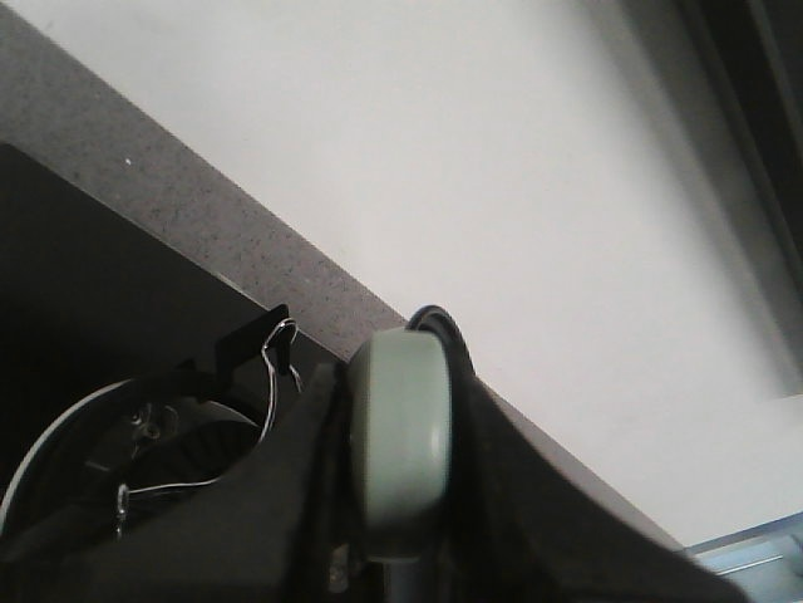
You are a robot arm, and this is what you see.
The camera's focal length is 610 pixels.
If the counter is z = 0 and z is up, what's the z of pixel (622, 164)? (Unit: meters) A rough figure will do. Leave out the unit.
0.24
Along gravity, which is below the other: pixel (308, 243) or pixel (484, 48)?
pixel (308, 243)
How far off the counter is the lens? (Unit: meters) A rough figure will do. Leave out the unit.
0.25
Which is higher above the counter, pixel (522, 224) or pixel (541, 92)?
pixel (541, 92)
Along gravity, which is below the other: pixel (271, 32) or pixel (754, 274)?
pixel (271, 32)
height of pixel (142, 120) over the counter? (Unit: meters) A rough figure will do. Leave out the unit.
0.00
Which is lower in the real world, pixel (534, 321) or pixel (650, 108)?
pixel (534, 321)
